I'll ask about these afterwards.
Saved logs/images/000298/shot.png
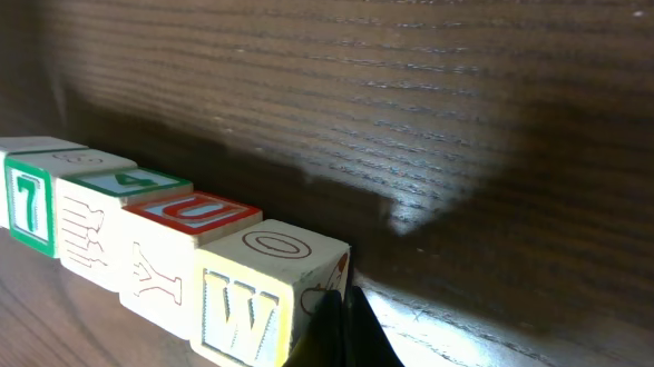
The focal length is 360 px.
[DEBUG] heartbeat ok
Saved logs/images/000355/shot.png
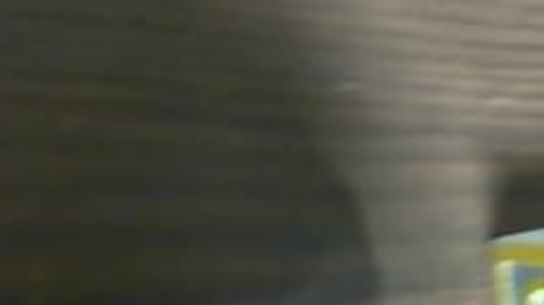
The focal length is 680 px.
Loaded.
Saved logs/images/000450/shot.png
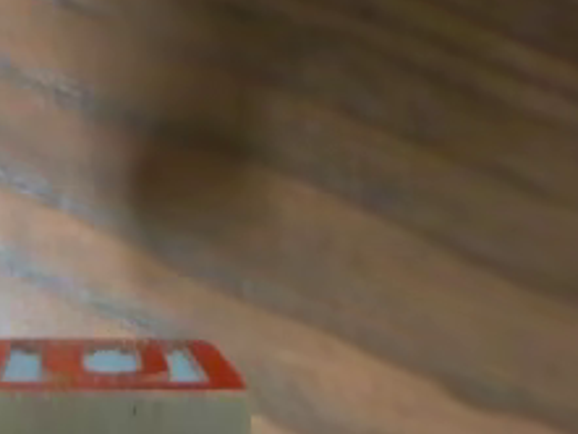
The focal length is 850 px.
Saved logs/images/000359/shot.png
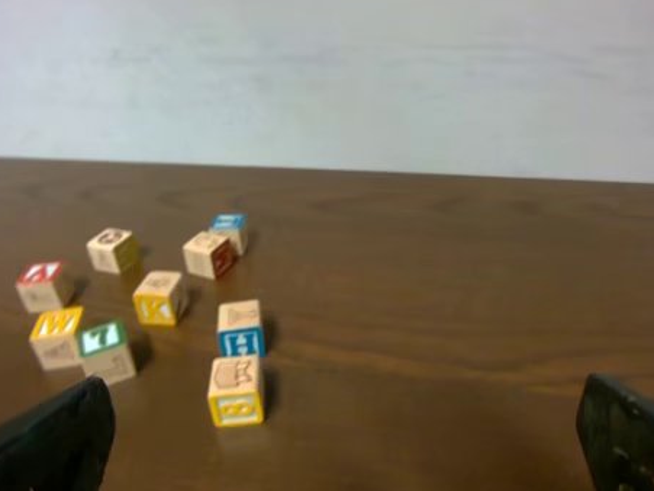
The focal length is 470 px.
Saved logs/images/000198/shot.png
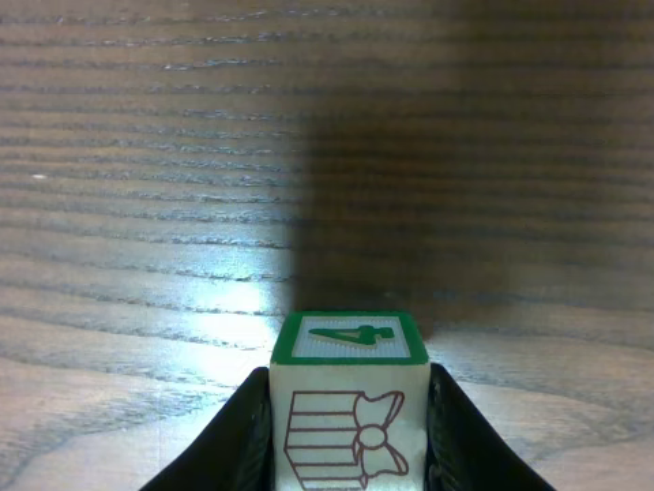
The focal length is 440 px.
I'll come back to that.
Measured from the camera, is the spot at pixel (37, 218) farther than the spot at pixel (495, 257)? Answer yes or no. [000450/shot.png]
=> no
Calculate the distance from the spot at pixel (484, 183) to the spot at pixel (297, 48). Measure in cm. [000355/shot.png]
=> 4.3 cm
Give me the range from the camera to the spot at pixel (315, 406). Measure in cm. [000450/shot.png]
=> 17.2 cm
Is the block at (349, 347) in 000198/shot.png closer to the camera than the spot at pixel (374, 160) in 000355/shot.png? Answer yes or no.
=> yes
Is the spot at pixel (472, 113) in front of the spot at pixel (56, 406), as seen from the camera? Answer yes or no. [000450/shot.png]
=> no
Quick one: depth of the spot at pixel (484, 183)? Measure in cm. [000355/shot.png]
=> 12.2 cm
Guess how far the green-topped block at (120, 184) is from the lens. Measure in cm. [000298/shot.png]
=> 11.6 cm
